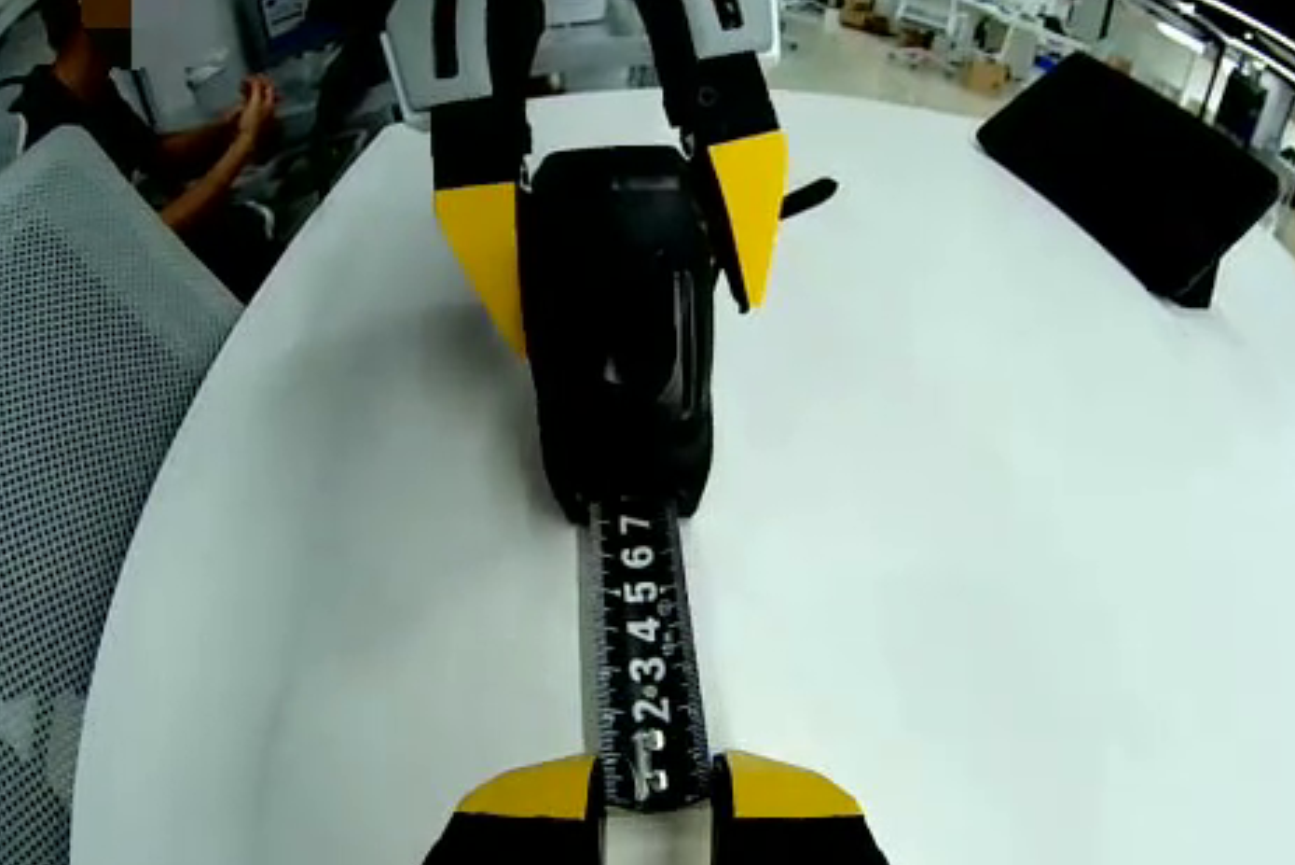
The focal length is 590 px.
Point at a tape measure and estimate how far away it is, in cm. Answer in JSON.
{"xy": [650, 748], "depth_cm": 11.9}
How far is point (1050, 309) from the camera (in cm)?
23.2
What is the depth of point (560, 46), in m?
0.879
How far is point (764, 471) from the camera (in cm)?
18.2
